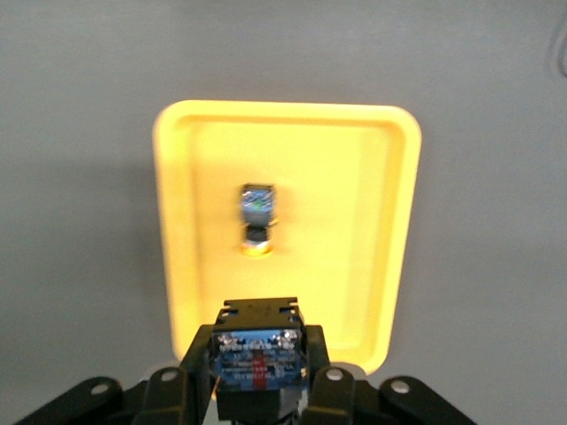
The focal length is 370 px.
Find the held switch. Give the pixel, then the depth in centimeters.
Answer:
(255, 358), 13.4 centimeters

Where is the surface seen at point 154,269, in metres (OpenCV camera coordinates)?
(-0.161, 0.071, 0.457)

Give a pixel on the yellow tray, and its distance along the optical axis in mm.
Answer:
(390, 228), 412 mm

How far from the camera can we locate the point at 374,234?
1.435 feet

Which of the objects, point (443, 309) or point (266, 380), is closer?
point (266, 380)

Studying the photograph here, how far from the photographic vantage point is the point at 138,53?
37.4 cm

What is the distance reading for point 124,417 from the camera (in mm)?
103

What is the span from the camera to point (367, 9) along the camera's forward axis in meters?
0.36

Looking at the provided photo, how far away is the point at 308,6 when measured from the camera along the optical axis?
359mm

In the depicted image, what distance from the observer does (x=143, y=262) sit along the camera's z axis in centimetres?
45.4

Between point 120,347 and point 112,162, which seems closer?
point 112,162

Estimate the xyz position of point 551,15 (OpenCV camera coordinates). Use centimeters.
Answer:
(25.5, -18.7, 36.0)

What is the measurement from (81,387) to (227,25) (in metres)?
0.35

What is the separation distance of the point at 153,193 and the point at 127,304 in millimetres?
158

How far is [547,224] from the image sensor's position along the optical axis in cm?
43.2

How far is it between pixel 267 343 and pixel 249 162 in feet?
0.96

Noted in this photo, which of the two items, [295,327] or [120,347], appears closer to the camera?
[295,327]

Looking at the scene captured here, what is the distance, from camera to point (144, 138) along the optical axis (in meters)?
0.40

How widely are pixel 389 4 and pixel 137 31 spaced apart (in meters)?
0.25
